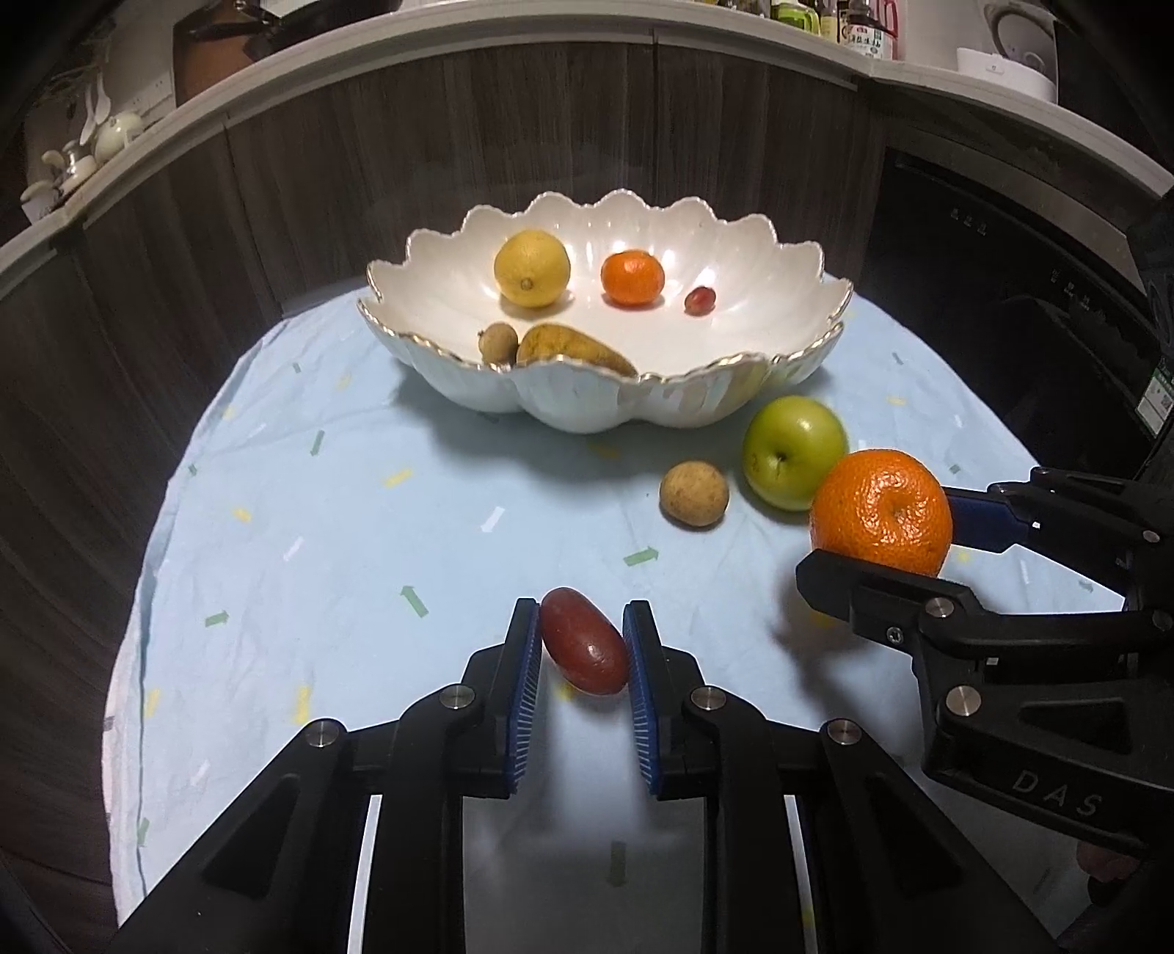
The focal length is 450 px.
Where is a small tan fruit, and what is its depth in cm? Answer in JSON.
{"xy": [695, 492], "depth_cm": 17.0}
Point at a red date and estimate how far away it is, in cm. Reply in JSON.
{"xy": [585, 643], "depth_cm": 10.7}
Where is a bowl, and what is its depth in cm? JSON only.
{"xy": [772, 326], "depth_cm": 25.6}
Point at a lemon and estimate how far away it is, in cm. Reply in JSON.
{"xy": [532, 266], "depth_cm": 26.0}
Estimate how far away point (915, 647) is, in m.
0.074
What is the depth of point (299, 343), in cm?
30.3
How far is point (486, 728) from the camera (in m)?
0.074
